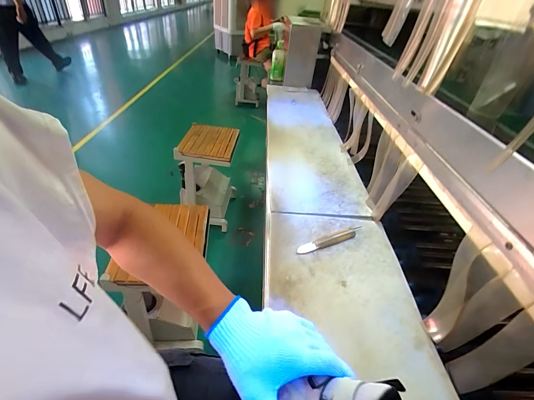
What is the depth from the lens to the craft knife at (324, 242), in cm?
67.8
